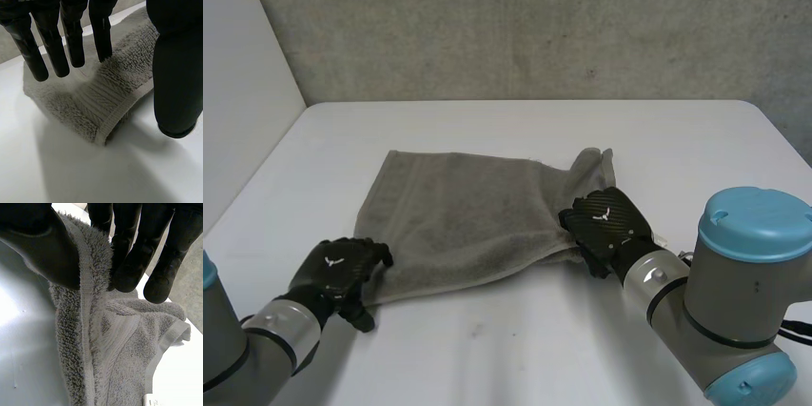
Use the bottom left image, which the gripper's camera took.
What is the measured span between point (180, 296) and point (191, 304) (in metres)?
0.046

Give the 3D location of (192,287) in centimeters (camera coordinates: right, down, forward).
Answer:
(33.1, -6.1, 60.1)

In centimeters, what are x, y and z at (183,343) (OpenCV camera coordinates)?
(22.9, 11.0, 46.3)

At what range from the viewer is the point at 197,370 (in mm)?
417

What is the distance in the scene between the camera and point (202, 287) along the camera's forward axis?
58.0 centimetres

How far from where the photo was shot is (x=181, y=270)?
2.036ft

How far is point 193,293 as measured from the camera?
60.0cm

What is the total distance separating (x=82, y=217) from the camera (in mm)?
744

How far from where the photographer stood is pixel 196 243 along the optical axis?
584mm

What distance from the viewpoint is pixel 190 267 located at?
601 mm

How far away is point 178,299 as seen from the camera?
0.633 m

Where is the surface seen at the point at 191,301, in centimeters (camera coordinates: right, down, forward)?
(33.0, -1.0, 60.5)

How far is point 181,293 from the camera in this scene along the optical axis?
0.624 m
